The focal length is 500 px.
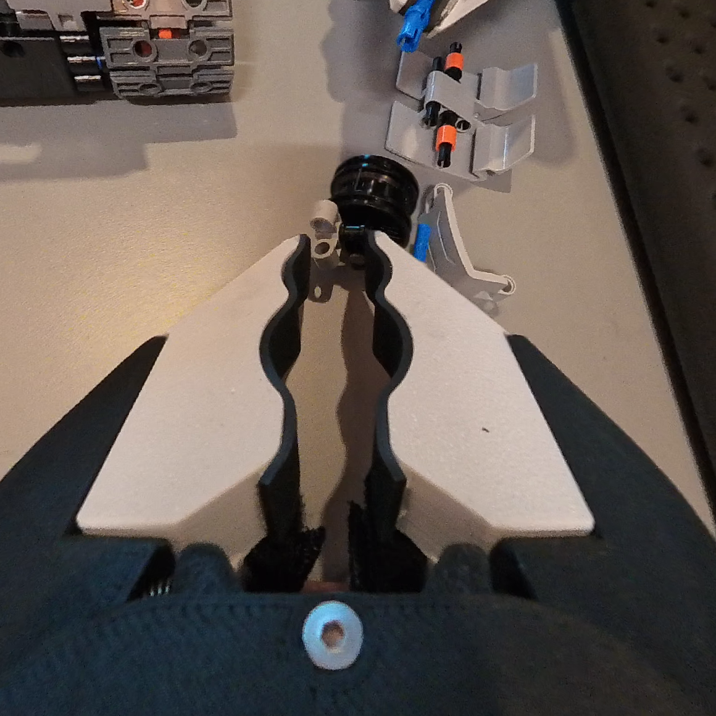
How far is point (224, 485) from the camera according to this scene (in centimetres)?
7.0

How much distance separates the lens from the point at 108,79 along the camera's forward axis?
0.15 m

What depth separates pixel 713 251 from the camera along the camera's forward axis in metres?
0.20

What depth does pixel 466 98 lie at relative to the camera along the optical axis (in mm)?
192

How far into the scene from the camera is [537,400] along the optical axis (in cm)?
8.4

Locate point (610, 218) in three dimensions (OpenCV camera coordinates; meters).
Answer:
(0.109, -0.062, 0.214)

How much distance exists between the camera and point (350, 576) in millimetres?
155

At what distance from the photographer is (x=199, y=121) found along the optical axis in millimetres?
170

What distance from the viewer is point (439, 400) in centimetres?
8.2

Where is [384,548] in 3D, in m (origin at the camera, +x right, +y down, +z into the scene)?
(0.007, 0.054, 0.156)

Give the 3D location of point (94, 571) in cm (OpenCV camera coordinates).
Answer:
(-3.1, 2.4, 6.1)

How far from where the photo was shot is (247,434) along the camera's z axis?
0.08 metres
